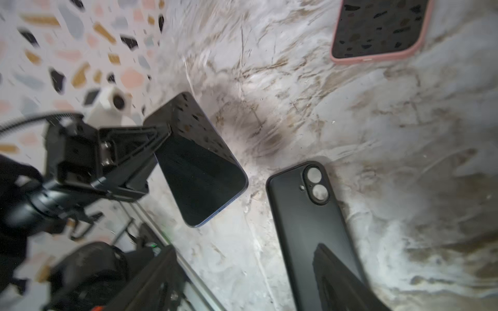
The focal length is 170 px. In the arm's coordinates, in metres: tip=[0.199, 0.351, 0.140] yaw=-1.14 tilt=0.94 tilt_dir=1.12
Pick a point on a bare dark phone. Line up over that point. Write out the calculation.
Bare dark phone: at (310, 224)
Where the gripper would land: (318, 223)
Offset right in the image ≈ -0.010 m
Offset up in the image ≈ -0.002 m
Image right, in the arm's axes = (cos(yaw), sin(yaw)) = (cos(-1.14), sin(-1.14)) = (0.418, -0.909)
Image up, in the arm's axes = (-sin(yaw), cos(yaw)) = (0.909, 0.418)
Move = offset right × image right + offset up × image up = -0.010 × (0.418, -0.909) + (-0.002) × (0.909, 0.418) = (-0.006, 0.008) m
Target = tip + move = (0.199, 0.351) + (-0.006, 0.008) = (0.193, 0.359) m
Length of the move = √((-0.006)² + 0.008²) = 0.010 m
Already lined up (within 0.02 m)? 0.010 < 0.02, so yes
